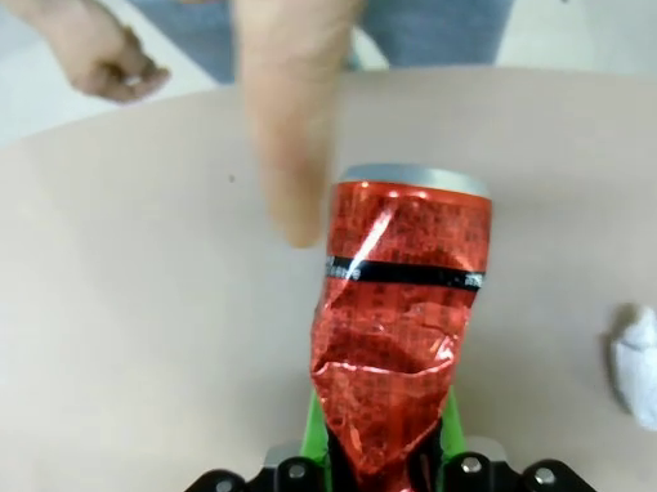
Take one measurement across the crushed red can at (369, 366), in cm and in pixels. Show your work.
Real size ≈ 4.1 cm
Opposite edges: (312, 357), (451, 379)
Size in the image = √((451 - 312)² + (379 - 357)²) = 141 px
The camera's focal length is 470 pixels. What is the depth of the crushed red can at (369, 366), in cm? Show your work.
Distance = focal length × real size / size in the image = 470 × 4.1 / 141 = 13.7 cm
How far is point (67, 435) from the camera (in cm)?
23.0
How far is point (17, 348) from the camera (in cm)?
23.4
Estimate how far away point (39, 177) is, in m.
0.226
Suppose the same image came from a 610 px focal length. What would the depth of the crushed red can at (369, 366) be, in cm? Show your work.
Distance = focal length × real size / size in the image = 610 × 4.1 / 141 = 17.7 cm
